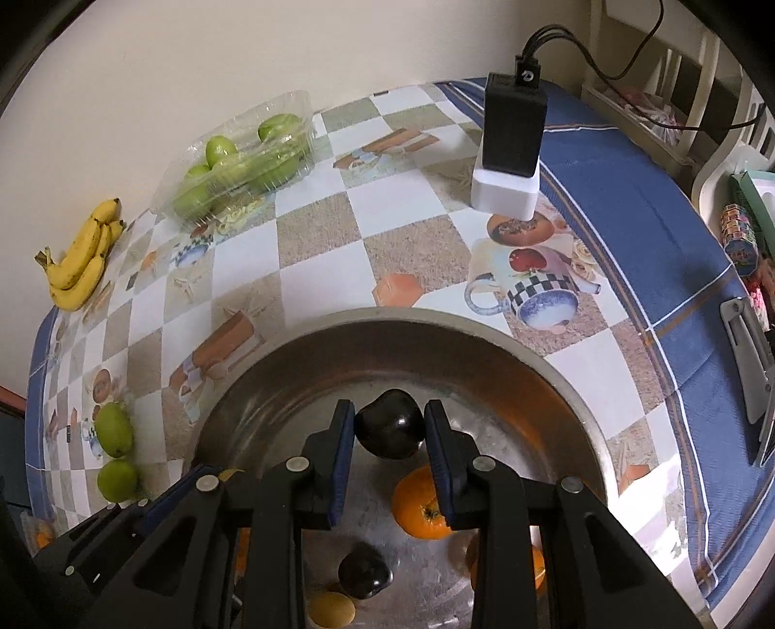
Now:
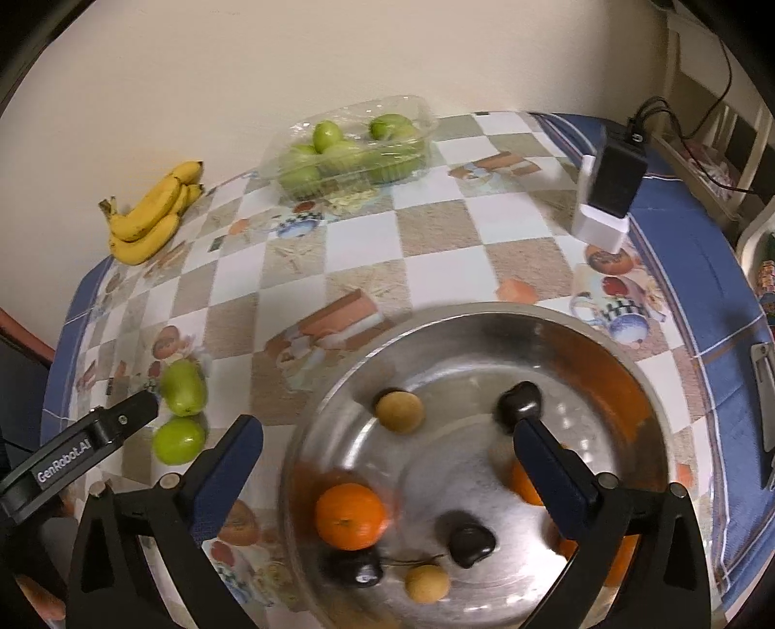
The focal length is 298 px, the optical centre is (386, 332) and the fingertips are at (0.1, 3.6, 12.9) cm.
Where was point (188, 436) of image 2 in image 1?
[120, 476]
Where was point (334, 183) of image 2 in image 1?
[223, 200]
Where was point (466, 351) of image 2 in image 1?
[338, 365]
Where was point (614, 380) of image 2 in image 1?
[512, 377]
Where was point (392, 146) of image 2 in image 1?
[268, 149]
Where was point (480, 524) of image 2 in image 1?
[375, 552]
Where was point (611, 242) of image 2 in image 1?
[520, 207]
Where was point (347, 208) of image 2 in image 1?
[233, 225]
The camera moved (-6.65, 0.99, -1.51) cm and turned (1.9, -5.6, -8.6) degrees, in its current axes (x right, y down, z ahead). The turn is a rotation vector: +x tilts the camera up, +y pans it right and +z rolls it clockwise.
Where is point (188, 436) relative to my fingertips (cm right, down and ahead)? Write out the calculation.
Match in image 1: (120, 476)
Lens distortion: too large to triangulate
Depth ≈ 18.0 cm
Right of the camera ≈ -15.1 cm
Down from the camera ≈ 7.9 cm
Offset = (right, down, depth) − fingertips = (-15.1, 7.9, 18.0) − (0.1, 3.6, 12.9) = (-15.2, 4.3, 5.1) cm
Between the fingers? no
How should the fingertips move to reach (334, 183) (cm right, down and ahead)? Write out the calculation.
Match in image 1: (223, 200)
Lens distortion: too large to triangulate
Depth ≈ 28.5 cm
Right of the camera ≈ -5.5 cm
Down from the camera ≈ -15.9 cm
Offset = (right, down, depth) − fingertips = (-5.5, -15.9, 28.5) − (0.1, 3.6, 12.9) = (-5.6, -19.5, 15.6) cm
Between the fingers? no
